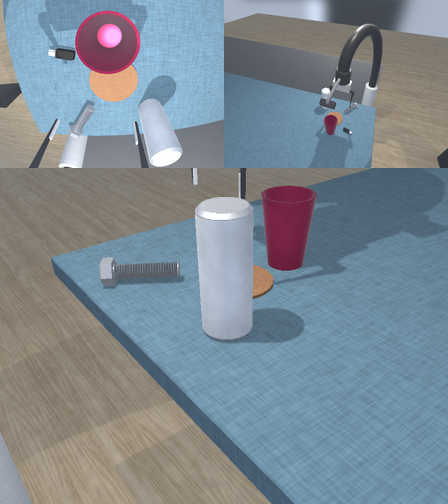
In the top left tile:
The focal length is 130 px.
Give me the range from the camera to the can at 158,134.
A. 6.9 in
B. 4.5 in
A
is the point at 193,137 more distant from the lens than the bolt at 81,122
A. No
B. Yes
B
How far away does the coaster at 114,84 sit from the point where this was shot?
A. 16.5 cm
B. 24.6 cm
B
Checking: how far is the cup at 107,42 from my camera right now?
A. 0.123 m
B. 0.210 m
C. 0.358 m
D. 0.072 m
B
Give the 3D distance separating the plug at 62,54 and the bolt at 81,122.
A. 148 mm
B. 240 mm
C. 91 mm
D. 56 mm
A
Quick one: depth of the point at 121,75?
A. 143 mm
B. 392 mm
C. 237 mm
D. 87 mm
C
